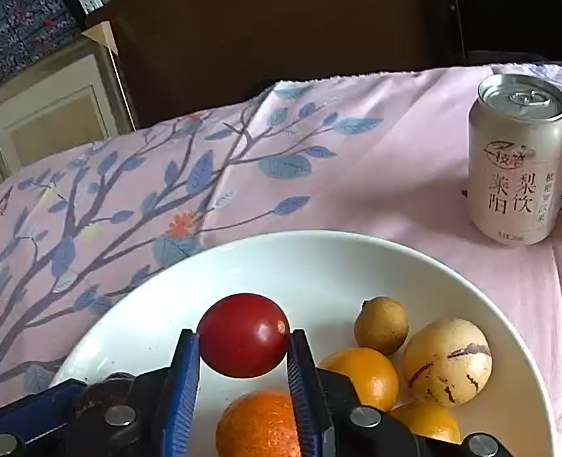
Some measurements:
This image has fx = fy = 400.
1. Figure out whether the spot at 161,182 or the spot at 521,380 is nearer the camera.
the spot at 521,380
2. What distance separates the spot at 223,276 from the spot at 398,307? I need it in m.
about 0.106 meters
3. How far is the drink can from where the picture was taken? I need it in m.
about 0.179 meters
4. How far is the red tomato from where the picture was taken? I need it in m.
about 0.117 meters
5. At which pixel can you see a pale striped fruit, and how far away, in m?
448,362, 0.147 meters
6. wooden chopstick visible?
no
